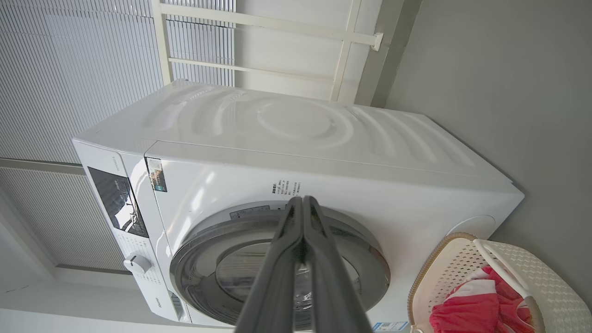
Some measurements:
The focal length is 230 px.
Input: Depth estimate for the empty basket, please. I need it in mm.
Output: No empty basket in view, so I can't say.
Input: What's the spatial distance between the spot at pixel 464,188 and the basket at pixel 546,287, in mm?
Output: 166 millimetres
